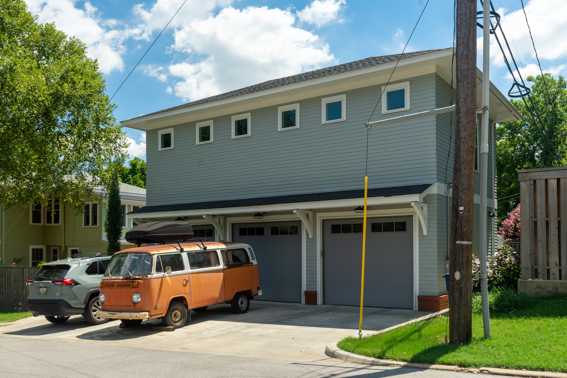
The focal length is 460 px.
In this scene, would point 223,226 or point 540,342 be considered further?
point 223,226

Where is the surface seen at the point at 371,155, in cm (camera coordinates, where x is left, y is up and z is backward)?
(-273, 103, -1431)

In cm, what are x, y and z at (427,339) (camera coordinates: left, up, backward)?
(-263, -276, -850)

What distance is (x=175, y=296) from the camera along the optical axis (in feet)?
36.9

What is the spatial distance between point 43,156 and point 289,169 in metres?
10.3

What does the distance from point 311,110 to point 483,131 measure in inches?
313

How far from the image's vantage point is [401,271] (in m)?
13.5

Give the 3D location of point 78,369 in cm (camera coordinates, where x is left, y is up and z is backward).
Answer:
(336, -296, -760)

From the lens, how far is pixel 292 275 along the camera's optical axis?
15797 millimetres

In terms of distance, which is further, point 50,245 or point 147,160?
point 50,245

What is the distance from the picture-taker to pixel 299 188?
15852 millimetres

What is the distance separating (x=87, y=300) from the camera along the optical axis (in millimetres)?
12469

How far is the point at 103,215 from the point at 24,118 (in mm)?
10709

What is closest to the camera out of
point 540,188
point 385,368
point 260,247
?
point 385,368

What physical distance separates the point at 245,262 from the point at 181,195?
6569mm

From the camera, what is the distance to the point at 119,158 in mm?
21391

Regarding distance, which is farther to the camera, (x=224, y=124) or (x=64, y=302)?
(x=224, y=124)

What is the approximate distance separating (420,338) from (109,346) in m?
6.30

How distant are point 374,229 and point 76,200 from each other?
1439cm

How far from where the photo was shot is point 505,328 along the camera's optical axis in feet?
28.9

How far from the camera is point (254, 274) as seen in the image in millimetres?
13891

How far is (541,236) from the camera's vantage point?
1177 cm

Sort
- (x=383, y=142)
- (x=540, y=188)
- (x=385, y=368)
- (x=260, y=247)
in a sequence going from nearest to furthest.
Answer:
(x=385, y=368)
(x=540, y=188)
(x=383, y=142)
(x=260, y=247)
